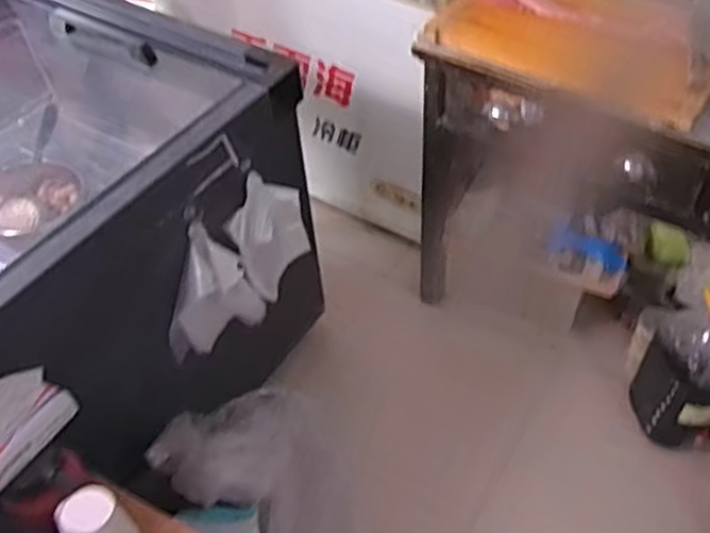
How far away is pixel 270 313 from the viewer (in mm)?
1662

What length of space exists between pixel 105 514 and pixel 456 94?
114.5cm

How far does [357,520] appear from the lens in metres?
1.599

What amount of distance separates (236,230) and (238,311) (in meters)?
0.192

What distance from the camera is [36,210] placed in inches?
63.62

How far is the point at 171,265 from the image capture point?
53.49 inches

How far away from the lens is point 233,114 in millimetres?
1377

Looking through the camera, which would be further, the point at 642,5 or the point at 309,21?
the point at 309,21

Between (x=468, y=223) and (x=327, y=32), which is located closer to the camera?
(x=468, y=223)

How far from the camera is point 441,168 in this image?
1872mm

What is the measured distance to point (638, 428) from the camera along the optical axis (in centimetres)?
184.4

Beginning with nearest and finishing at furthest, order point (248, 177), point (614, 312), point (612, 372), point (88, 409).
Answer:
1. point (88, 409)
2. point (248, 177)
3. point (612, 372)
4. point (614, 312)

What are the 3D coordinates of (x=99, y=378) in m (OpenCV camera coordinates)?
(-0.450, 0.204, 1.293)

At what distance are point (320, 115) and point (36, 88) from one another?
0.744m

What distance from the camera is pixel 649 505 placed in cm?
168.9

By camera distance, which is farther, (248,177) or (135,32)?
(135,32)

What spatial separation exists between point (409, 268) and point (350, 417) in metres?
0.678

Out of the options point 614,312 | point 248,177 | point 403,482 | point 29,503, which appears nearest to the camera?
point 29,503

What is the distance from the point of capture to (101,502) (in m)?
1.050

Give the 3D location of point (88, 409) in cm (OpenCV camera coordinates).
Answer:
(-47.3, 26.1, 129.8)

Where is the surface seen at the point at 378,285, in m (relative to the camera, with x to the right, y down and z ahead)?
(0.081, 0.064, 2.193)

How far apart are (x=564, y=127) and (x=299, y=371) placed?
95.9cm

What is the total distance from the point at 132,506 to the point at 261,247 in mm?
618
